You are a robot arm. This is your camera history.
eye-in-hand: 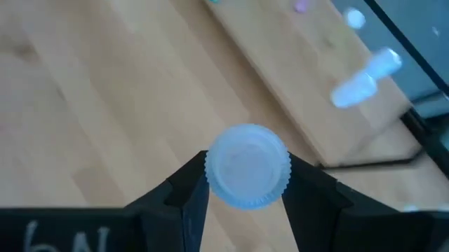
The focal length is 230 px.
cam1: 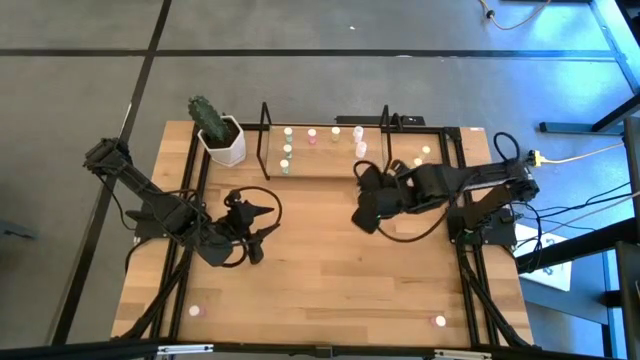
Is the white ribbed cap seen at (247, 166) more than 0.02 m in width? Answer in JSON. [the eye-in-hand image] {"result": true}
